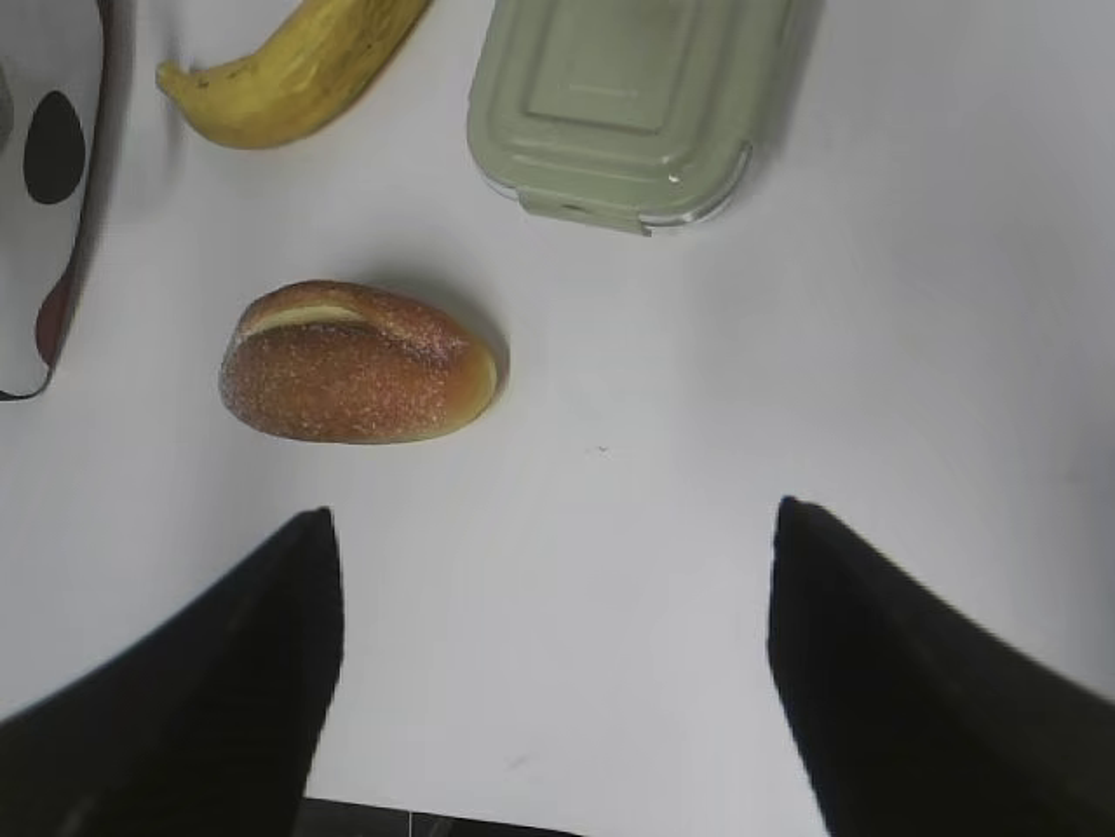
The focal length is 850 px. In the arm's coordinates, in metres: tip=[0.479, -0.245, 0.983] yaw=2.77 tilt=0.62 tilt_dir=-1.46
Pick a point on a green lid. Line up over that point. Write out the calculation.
Green lid: pixel (617, 108)
Spot straight below the gripper: (716, 515)
Offset right in the picture ≈ -0.022 m
Offset up in the picture ≈ 0.133 m
Picture right, in the arm's axes = (cos(yaw), sin(yaw)) = (cos(2.77), sin(2.77)) = (-0.932, 0.363)
Picture up, in the arm's axes = (-sin(yaw), cos(yaw)) = (-0.363, -0.932)
Move = offset right * picture right + offset up * picture up = -0.022 * (-0.932, 0.363) + 0.133 * (-0.363, -0.932) = (-0.028, -0.132) m
Target = tip + move = (0.479, -0.245) + (-0.028, -0.132) = (0.451, -0.377) m
Distance to move = sqrt((-0.028)^2 + (-0.132)^2) = 0.135 m
Lined up already (within 0.02 m)? 0.135 >= 0.02, so no
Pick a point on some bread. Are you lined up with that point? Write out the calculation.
Bread: pixel (331, 361)
Spot straight below the gripper: (716, 515)
Offset right in the picture ≈ -0.130 m
Offset up in the picture ≈ 0.057 m
Picture right, in the arm's axes = (cos(yaw), sin(yaw)) = (cos(2.77), sin(2.77)) = (-0.932, 0.363)
Picture up, in the arm's axes = (-sin(yaw), cos(yaw)) = (-0.363, -0.932)
Move = offset right * picture right + offset up * picture up = -0.130 * (-0.932, 0.363) + 0.057 * (-0.363, -0.932) = (0.100, -0.100) m
Target = tip + move = (0.479, -0.245) + (0.100, -0.100) = (0.579, -0.345) m
Distance to move = sqrt(0.100^2 + (-0.100)^2) = 0.141 m
Lined up (within 0.02 m)? 0.141 >= 0.02, so no
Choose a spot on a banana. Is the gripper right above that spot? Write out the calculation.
Banana: pixel (276, 95)
Spot straight below the gripper: (716, 515)
Offset right in the picture ≈ -0.179 m
Offset up in the picture ≈ 0.177 m
Picture right, in the arm's axes = (cos(yaw), sin(yaw)) = (cos(2.77), sin(2.77)) = (-0.932, 0.363)
Picture up, in the arm's axes = (-sin(yaw), cos(yaw)) = (-0.363, -0.932)
Move = offset right * picture right + offset up * picture up = -0.179 * (-0.932, 0.363) + 0.177 * (-0.363, -0.932) = (0.103, -0.230) m
Target = tip + move = (0.479, -0.245) + (0.103, -0.230) = (0.582, -0.475) m
Distance to move = sqrt(0.103^2 + (-0.230)^2) = 0.252 m
Lined up (within 0.02 m)? 0.252 >= 0.02, so no
